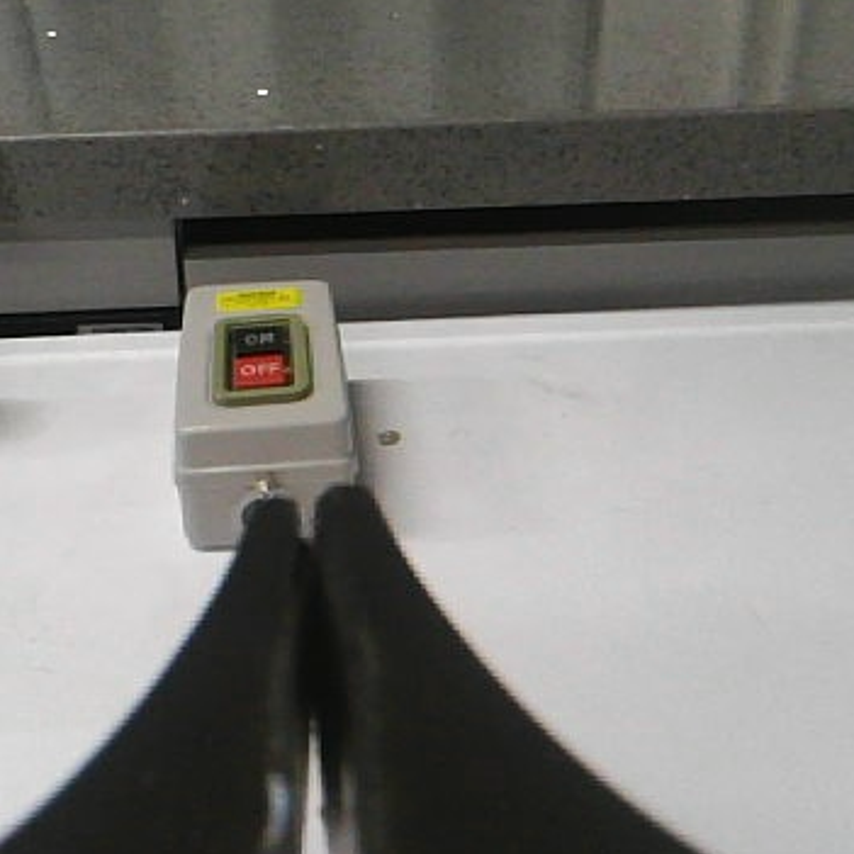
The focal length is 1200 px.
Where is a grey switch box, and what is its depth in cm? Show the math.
Location: (261, 444)
Opposite edges: (174, 420), (351, 407)
Apparent span = √((351 - 174)² + (420 - 407)²) = 177 px
True span ≈ 5.7 cm
Distance = focal length × true span / apparent span = 1200 × 5.7 / 177 = 38.6 cm
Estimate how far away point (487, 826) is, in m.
0.063
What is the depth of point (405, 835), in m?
0.063
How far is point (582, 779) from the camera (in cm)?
6.9
